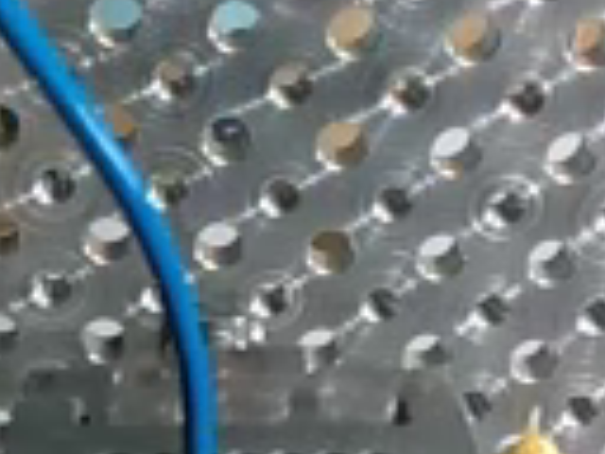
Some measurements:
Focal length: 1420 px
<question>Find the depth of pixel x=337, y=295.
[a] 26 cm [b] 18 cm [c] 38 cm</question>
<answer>a</answer>
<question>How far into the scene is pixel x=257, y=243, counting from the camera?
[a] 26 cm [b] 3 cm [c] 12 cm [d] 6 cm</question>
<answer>a</answer>
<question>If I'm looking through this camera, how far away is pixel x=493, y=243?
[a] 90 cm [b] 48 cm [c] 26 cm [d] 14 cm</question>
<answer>c</answer>
